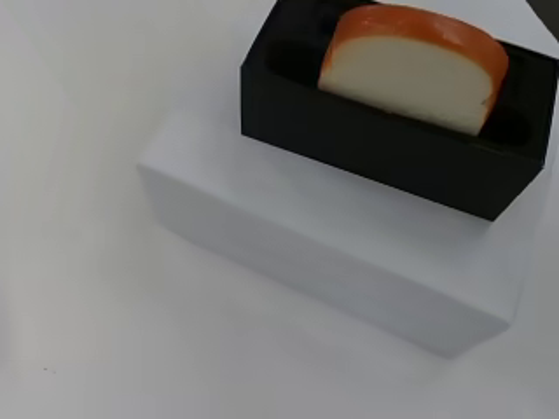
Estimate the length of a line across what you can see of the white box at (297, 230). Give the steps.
True size ≈ 28.8 cm
Endpoints: (154, 207), (528, 268)
Size in the image = √((528 - 154)² + (268 - 207)²) = 379 px
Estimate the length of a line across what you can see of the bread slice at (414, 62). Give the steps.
True size ≈ 9.6 cm
Endpoints: (334, 39), (498, 88)
Size in the image = √((498 - 334)² + (88 - 39)²) = 171 px
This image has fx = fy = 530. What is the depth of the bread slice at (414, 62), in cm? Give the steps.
Distance = focal length · true size / size in the image = 530 · 9.6 / 171 = 29.8 cm
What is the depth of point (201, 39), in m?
0.586
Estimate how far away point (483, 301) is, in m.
0.356
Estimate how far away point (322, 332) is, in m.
0.446
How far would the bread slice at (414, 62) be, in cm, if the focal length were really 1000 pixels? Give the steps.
Distance = focal length · true size / size in the image = 1000 · 9.6 / 171 = 56.1 cm
